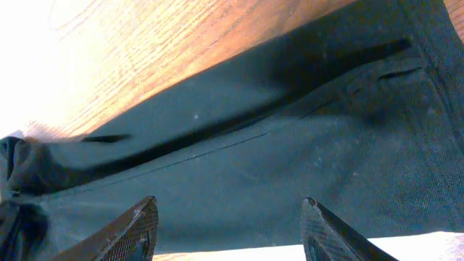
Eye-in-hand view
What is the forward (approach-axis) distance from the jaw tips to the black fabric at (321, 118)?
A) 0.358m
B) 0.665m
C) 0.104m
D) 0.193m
C)
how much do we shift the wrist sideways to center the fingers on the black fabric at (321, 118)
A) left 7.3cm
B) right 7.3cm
B)
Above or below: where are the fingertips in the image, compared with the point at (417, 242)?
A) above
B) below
A)
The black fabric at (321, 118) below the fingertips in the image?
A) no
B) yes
A)
